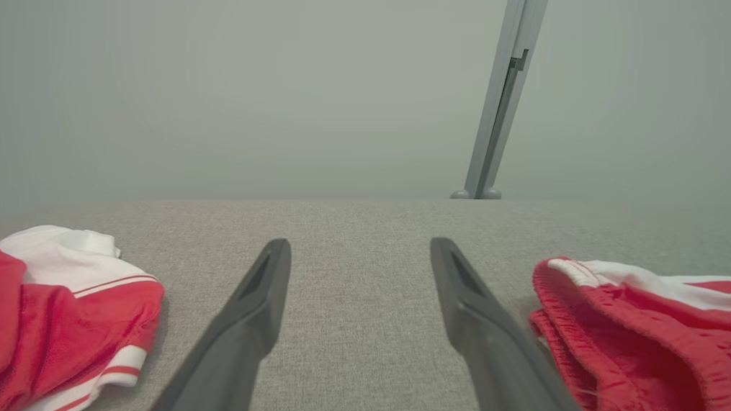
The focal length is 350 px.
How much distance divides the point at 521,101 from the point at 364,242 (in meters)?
0.50

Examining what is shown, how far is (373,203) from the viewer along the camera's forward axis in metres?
0.38

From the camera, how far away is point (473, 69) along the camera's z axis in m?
0.60

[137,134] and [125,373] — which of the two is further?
[137,134]

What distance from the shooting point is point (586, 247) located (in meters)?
0.32

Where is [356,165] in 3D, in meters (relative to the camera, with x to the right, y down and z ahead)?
(-0.015, -0.073, 0.662)

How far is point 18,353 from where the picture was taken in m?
0.16

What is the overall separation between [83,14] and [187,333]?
54.8 cm

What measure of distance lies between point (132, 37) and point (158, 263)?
436mm

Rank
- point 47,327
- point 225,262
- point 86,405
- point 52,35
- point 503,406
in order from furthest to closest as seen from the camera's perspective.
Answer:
point 52,35 → point 225,262 → point 47,327 → point 86,405 → point 503,406

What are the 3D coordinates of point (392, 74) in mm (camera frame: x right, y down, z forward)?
(45, -216, 593)

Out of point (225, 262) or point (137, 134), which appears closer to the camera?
point (225, 262)

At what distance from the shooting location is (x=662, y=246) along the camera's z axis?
33.4 cm

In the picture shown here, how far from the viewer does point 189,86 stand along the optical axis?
566 millimetres

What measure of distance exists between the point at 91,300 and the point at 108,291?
11mm

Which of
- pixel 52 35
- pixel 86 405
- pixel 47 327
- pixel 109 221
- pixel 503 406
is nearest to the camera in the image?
pixel 503 406

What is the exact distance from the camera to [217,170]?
2.089 feet

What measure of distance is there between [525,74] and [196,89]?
1.827 feet

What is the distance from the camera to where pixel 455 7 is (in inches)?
21.92

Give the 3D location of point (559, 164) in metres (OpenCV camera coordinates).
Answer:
(0.398, -0.084, 0.718)

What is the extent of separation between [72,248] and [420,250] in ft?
0.85

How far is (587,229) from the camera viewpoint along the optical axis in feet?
1.16

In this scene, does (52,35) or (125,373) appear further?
(52,35)
